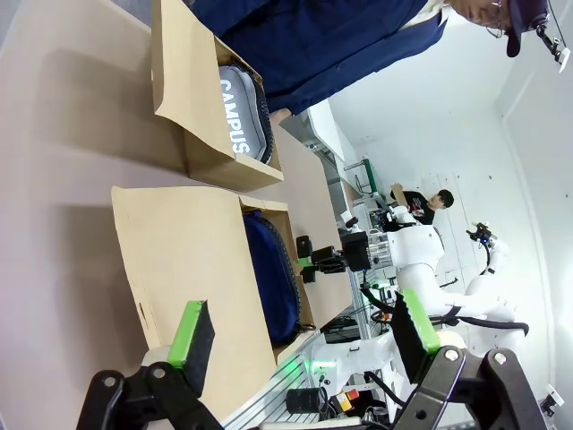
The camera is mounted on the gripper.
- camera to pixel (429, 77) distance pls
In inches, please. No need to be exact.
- 115in or so.
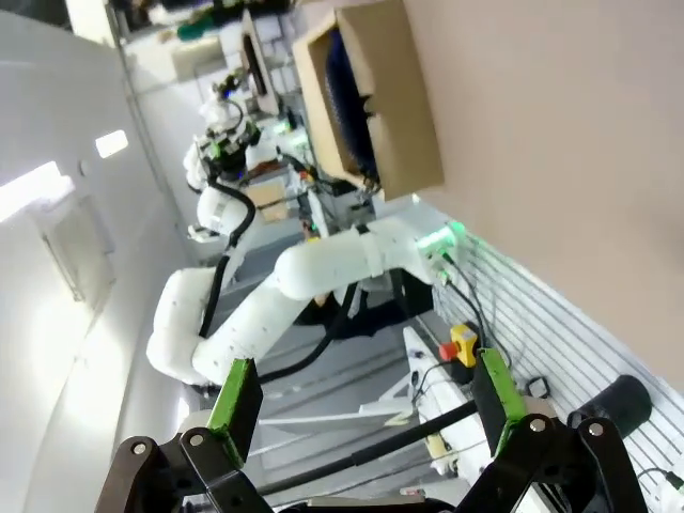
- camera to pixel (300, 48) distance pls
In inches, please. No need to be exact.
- 23in or so.
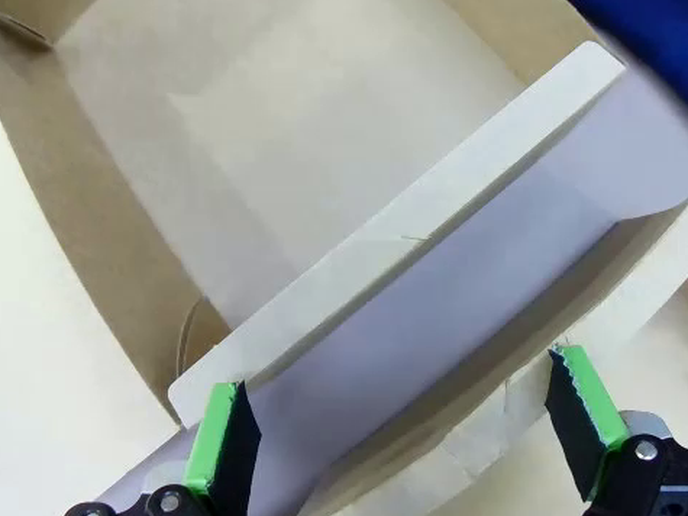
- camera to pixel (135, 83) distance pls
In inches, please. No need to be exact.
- 10in or so.
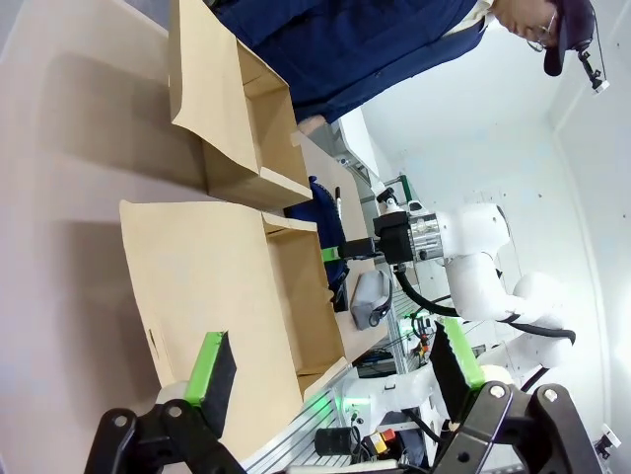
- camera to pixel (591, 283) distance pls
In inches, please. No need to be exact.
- 116in or so.
